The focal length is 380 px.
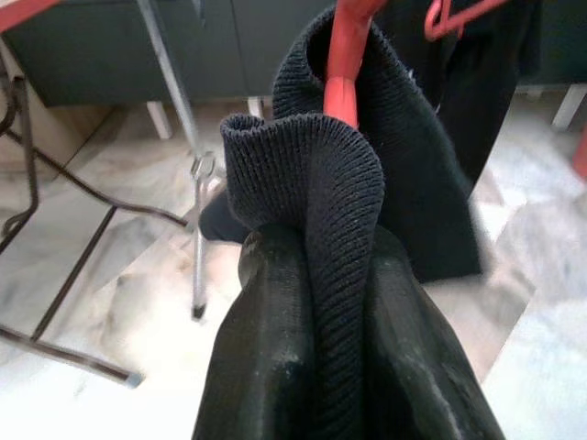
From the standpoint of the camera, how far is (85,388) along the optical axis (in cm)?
82.3

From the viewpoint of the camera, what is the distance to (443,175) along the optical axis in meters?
0.11

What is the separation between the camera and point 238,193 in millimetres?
89

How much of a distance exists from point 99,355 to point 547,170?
1.39 metres

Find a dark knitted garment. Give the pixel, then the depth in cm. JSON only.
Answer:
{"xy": [367, 183], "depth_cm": 6.9}

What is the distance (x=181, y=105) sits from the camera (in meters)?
0.79

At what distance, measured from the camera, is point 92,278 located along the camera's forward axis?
1035mm

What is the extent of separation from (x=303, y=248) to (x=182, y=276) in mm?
996

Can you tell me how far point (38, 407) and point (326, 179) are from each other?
39.61 inches

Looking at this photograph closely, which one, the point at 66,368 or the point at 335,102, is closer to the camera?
the point at 335,102

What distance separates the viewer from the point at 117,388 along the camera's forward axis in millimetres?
817

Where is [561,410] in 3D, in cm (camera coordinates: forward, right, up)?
(72.3, 51.4, -36.4)

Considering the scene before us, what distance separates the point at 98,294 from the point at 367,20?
1088 mm

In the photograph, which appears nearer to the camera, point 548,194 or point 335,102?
point 335,102

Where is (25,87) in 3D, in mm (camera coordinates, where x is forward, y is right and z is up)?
(771, -564, 281)

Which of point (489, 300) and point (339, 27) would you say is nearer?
point (339, 27)

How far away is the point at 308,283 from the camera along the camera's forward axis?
0.218ft

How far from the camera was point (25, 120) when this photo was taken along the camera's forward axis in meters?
0.82
